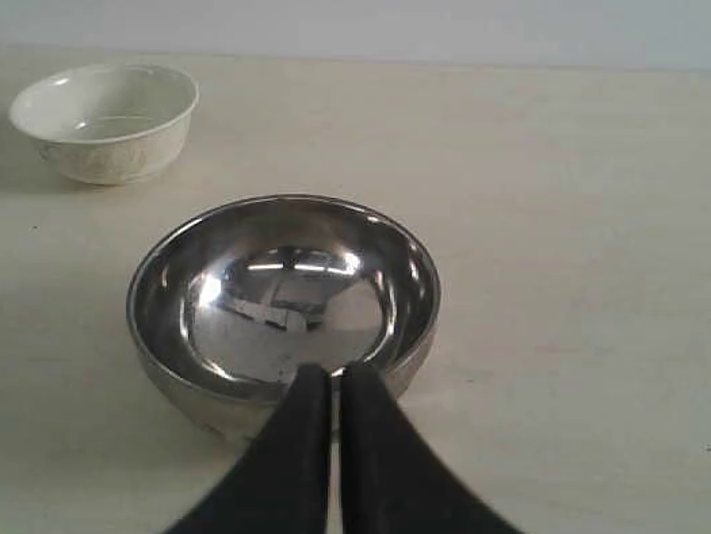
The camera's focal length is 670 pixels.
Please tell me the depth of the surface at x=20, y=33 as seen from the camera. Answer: 26 in
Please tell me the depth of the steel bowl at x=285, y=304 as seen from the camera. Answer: 14 in
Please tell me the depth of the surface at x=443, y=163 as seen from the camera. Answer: 20 in
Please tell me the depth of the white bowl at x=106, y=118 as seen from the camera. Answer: 20 in
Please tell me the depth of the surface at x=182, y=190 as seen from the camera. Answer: 19 in
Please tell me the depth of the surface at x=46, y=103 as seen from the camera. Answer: 19 in
